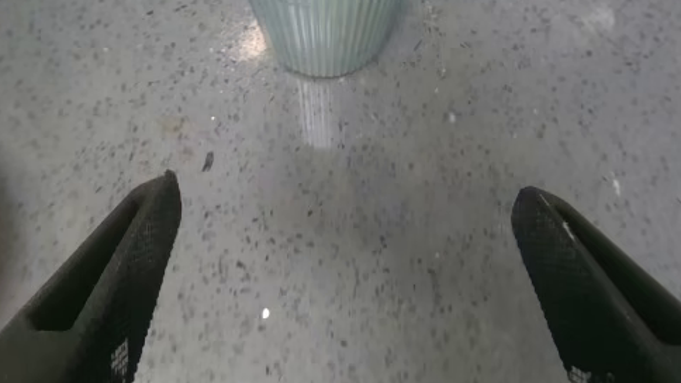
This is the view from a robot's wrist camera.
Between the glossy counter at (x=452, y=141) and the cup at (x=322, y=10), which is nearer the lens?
The cup
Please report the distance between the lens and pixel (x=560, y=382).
22.2 centimetres
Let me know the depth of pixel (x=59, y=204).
23.3 centimetres
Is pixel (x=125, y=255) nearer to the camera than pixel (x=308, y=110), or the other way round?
Pixel (x=125, y=255)
